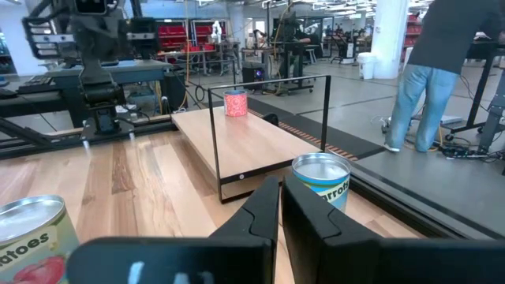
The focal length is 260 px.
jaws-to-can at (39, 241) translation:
20 centimetres left; 10 centimetres down; 8 centimetres forward.
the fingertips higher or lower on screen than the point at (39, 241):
Higher.
